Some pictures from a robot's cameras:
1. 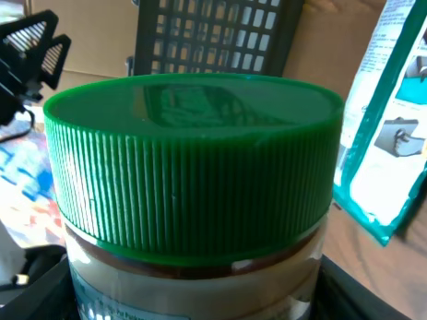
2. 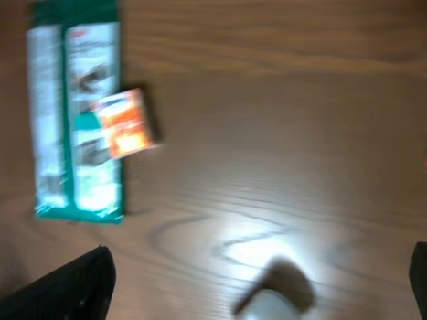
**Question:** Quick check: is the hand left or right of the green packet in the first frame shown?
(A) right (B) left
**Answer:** (B)

